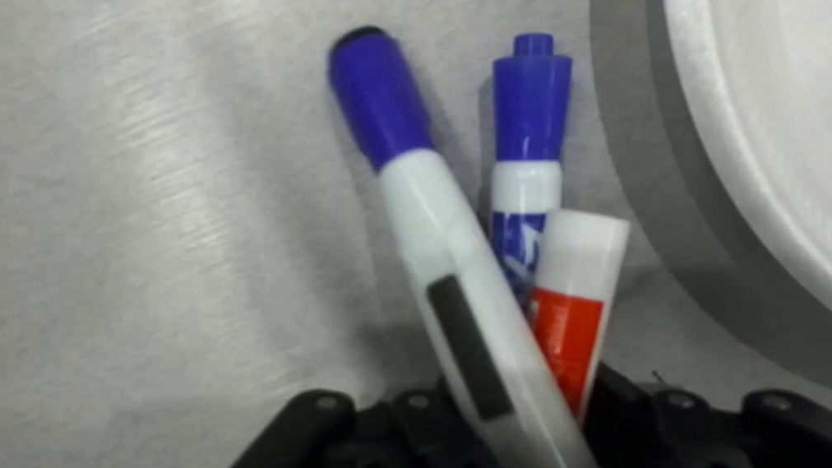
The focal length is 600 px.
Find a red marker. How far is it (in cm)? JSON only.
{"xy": [583, 238], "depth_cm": 12.6}
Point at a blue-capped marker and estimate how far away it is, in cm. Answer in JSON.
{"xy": [532, 73], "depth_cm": 12.9}
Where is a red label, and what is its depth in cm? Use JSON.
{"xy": [565, 316], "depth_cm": 12.8}
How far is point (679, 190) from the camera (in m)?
0.158
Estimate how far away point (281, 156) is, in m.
0.156
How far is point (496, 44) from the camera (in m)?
0.150
